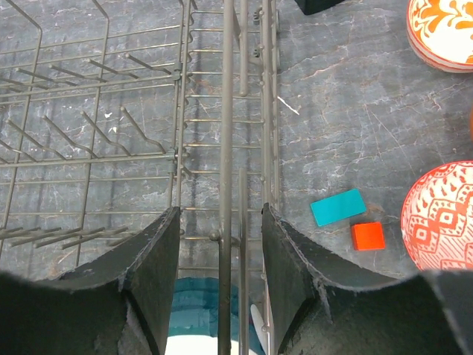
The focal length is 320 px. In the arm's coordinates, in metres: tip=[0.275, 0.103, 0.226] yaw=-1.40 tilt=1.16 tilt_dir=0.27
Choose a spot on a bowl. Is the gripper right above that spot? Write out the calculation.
Bowl: pixel (472, 203)
Going straight down, the gripper lands at: (267, 243)
Offset right in the picture ≈ 0.198 m
Offset up in the picture ≈ 0.033 m
Picture right, in the arm's axes = (cos(yaw), sin(yaw)) = (cos(-1.40), sin(-1.40)) = (0.170, -0.985)
Picture up, in the arm's axes = (-sin(yaw), cos(yaw)) = (0.985, 0.170)
Move = offset right × picture right + offset up × picture up = 0.198 × (0.170, -0.985) + 0.033 × (0.985, 0.170) = (0.066, -0.189) m
Target = tip + move = (0.275, 0.103) + (0.066, -0.189) = (0.341, -0.086) m
Distance to move = √(0.066² + (-0.189)²) = 0.200 m
Lined up (within 0.02 m)? 0.200 ≥ 0.02, so no
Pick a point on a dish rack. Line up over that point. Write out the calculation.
Dish rack: pixel (80, 103)
Going straight down, the gripper lands at: (267, 243)
Offset right in the picture ≈ -0.259 m
Offset up in the picture ≈ 0.197 m
Picture right, in the arm's axes = (cos(yaw), sin(yaw)) = (cos(-1.40), sin(-1.40)) = (0.170, -0.985)
Picture up, in the arm's axes = (-sin(yaw), cos(yaw)) = (0.985, 0.170)
Move = offset right × picture right + offset up × picture up = -0.259 × (0.170, -0.985) + 0.197 × (0.985, 0.170) = (0.150, 0.289) m
Target = tip + move = (0.275, 0.103) + (0.150, 0.289) = (0.425, 0.392) m
Distance to move = √(0.150² + 0.289²) = 0.326 m
Already lined up (within 0.02 m)? 0.326 ≥ 0.02, so no
